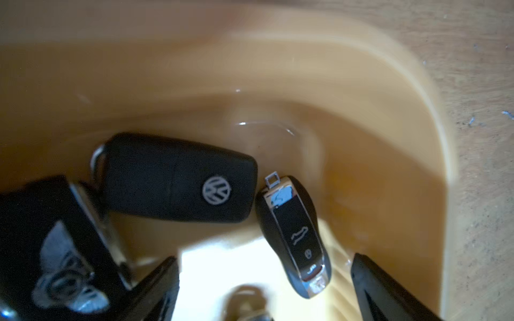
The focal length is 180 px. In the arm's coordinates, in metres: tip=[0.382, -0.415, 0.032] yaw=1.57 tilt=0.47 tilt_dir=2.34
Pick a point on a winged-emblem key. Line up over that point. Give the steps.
Winged-emblem key: at (55, 250)
Spot straight below the gripper: (256, 249)
Offset right in the image ≈ -0.082 m
Offset up in the image ≈ 0.024 m
Image right, in the arm's axes = (cos(yaw), sin(yaw)) = (cos(1.57), sin(1.57)) = (0.001, 1.000)
Image up, in the arm's axes = (-sin(yaw), cos(yaw)) = (-1.000, 0.001)
Move = offset right * image right + offset up * image up = -0.082 * (0.001, 1.000) + 0.024 * (-1.000, 0.001) = (-0.024, -0.082) m
Goal = tip + move = (0.382, -0.415) + (-0.024, -0.082) = (0.358, -0.497) m
Length of the move = sqrt((-0.024)^2 + (-0.082)^2) = 0.085 m
Lined up before moving (within 0.02 m)? 0.085 >= 0.02, so no
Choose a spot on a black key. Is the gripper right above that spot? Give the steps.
Black key: at (180, 180)
Spot straight below the gripper: (256, 249)
Offset right in the image ≈ -0.037 m
Offset up in the image ≈ 0.045 m
Image right, in the arm's axes = (cos(yaw), sin(yaw)) = (cos(1.57), sin(1.57)) = (0.001, 1.000)
Image up, in the arm's axes = (-sin(yaw), cos(yaw)) = (-1.000, 0.001)
Move = offset right * image right + offset up * image up = -0.037 * (0.001, 1.000) + 0.045 * (-1.000, 0.001) = (-0.045, -0.037) m
Goal = tip + move = (0.382, -0.415) + (-0.045, -0.037) = (0.337, -0.452) m
Length of the move = sqrt((-0.045)^2 + (-0.037)^2) = 0.058 m
Lined up (within 0.02 m)? 0.058 >= 0.02, so no
